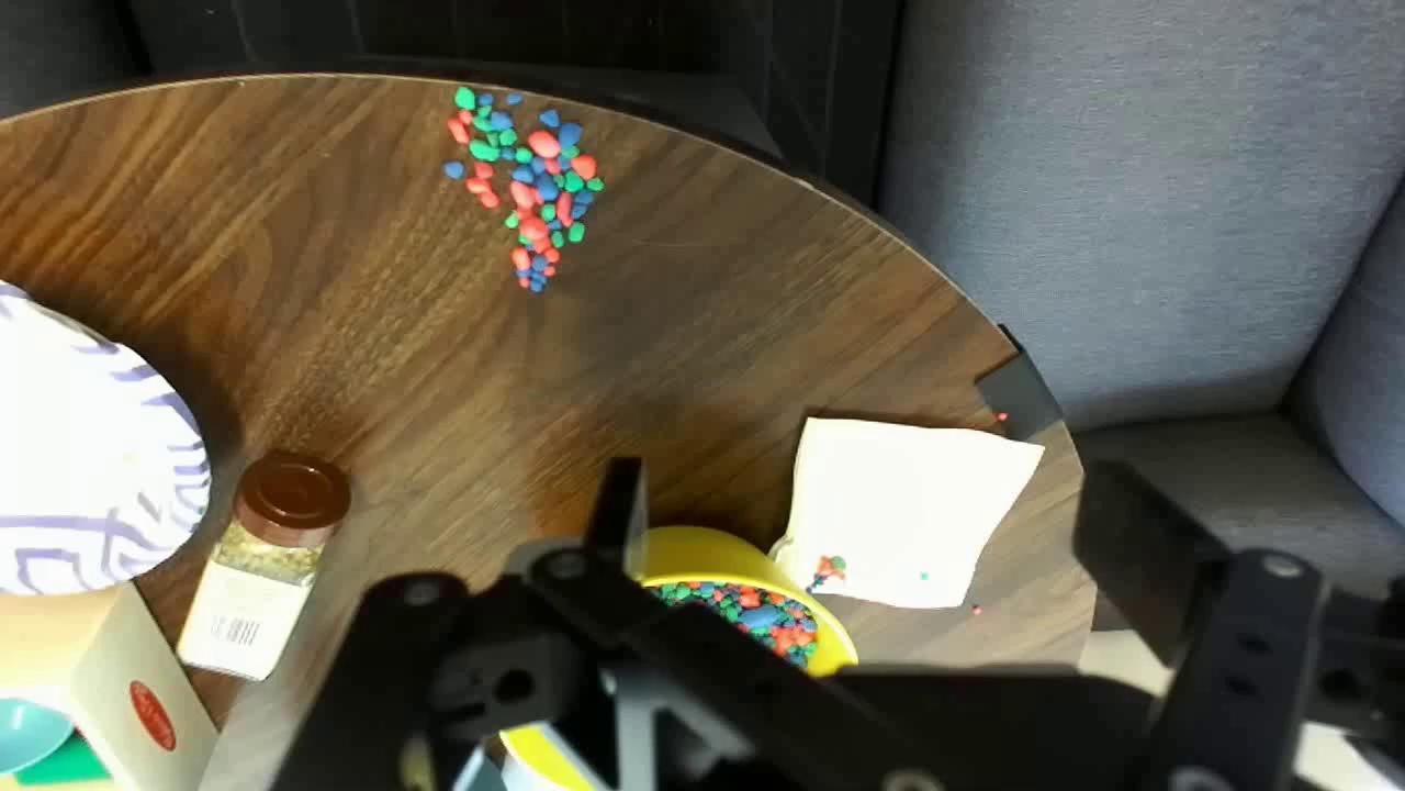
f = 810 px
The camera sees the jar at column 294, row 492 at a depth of 13 in.
